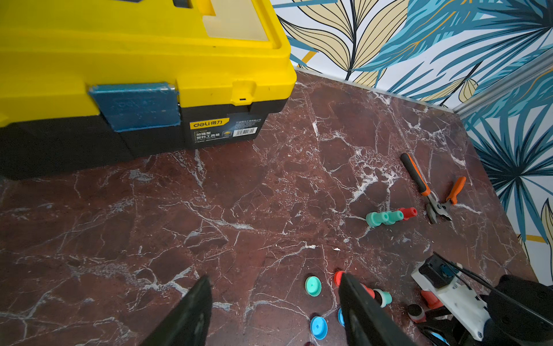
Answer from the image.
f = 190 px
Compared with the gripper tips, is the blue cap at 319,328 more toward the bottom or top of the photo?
Bottom.
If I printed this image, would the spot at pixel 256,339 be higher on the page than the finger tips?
No.
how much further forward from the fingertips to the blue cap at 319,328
10.2 cm.
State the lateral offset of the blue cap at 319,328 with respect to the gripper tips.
Right 6.7 cm.
